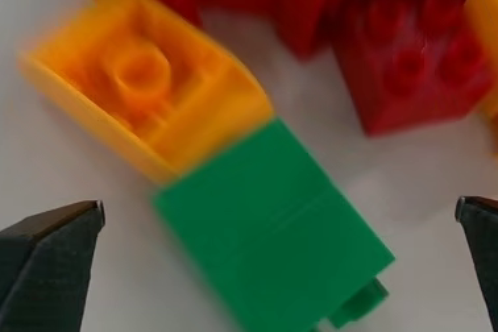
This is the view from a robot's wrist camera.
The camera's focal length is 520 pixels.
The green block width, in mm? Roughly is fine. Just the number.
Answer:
49
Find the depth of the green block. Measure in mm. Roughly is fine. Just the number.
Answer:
113
